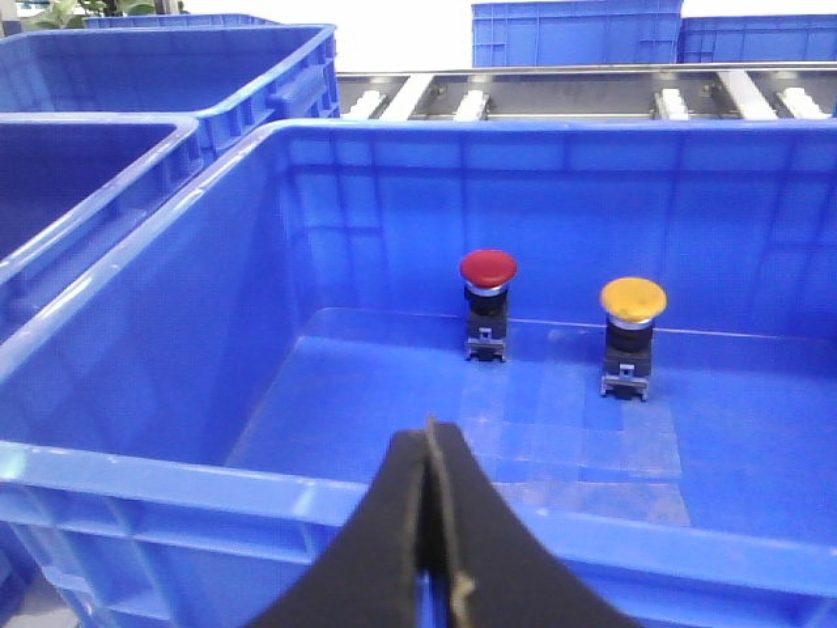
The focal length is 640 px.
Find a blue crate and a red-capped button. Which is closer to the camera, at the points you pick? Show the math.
Blue crate: at (573, 32), depth ≈ 101.1 cm
Red-capped button: at (487, 267), depth ≈ 41.3 cm
Comparison: 41.3 < 101.1
Closer: red-capped button
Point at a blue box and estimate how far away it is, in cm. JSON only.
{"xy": [42, 66], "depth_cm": 76.3}
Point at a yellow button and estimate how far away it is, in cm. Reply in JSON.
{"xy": [634, 300], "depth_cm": 37.7}
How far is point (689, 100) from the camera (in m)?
0.867
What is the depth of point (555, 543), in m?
0.166
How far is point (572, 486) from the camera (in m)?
0.358
